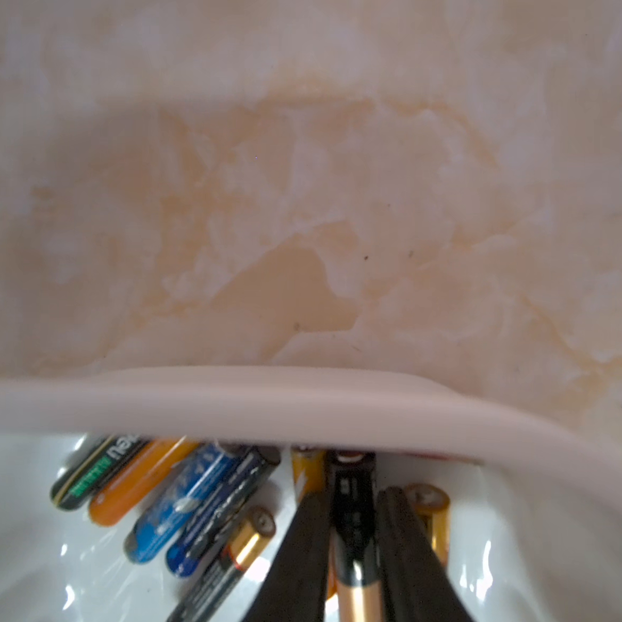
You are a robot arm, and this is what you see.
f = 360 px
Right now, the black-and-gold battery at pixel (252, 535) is 29mm from the gripper tips.
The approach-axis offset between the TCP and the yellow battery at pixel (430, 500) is 5mm.
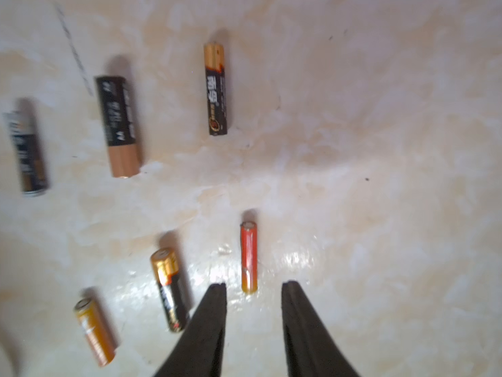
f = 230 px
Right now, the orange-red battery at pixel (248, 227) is 46mm from the gripper tips.
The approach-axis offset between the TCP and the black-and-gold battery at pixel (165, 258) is 37mm.
